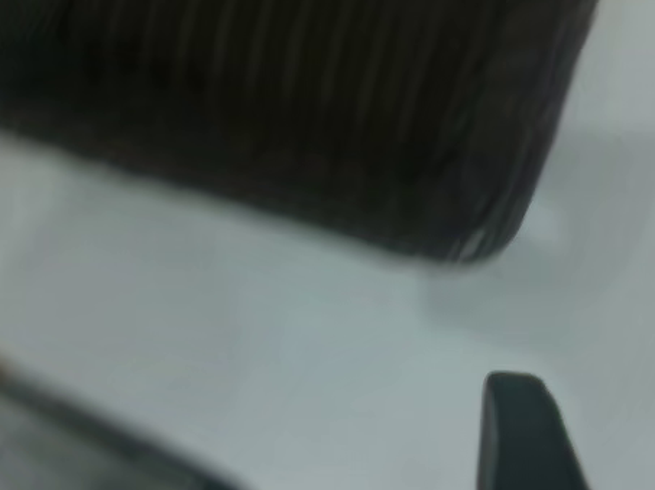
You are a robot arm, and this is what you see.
What's the camera depth reading for the spot at (606, 427)? Use inches.
Answer:
Around 18.7 inches.
What's the camera depth reading for the spot at (563, 383)? Use inches.
Answer:
Around 18.8 inches.
Depth to the spot at (10, 114), please. Use inches.
Answer:
Around 16.2 inches.
How far into the scene is the spot at (339, 320), counting from the camera? Use inches.
Answer:
Around 19.4 inches.
What's the distance to the spot at (62, 372) from the camera position? Use inches.
Answer:
Around 20.5 inches.
Are the camera and the spot at (187, 214) separated by more than 29 inches? Return a boolean.
Answer:
False
Q: distance between the spot at (339, 320) and the spot at (62, 372)? Use inches.
Answer:
Around 6.6 inches.
If I'm looking through this camera, how far away is the spot at (383, 330)? Use inches.
Answer:
Around 19.3 inches.
